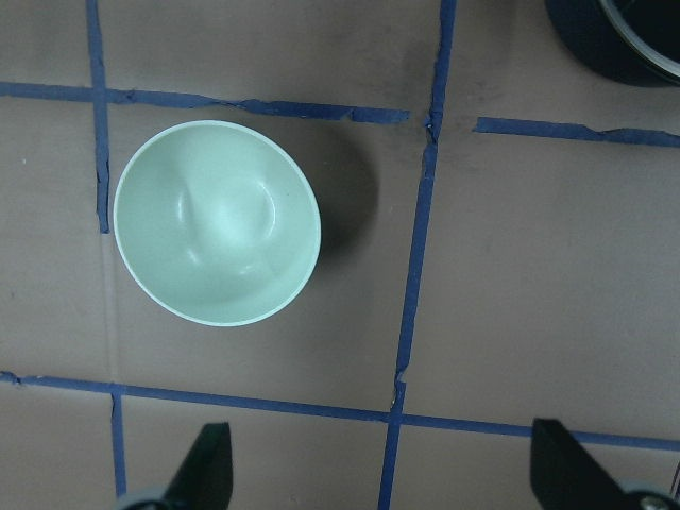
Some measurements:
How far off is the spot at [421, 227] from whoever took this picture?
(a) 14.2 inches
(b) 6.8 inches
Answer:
(a) 14.2 inches
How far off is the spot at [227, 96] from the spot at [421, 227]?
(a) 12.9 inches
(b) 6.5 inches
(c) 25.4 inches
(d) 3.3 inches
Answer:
(b) 6.5 inches
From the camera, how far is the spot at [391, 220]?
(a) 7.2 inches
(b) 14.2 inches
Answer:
(b) 14.2 inches
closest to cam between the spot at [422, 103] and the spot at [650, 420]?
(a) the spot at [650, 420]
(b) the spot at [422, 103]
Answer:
(b) the spot at [422, 103]
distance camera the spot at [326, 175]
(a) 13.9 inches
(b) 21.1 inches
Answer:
(a) 13.9 inches
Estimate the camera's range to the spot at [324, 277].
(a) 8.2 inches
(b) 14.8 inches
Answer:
(b) 14.8 inches
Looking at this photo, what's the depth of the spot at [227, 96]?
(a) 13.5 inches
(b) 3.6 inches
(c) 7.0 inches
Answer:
(a) 13.5 inches
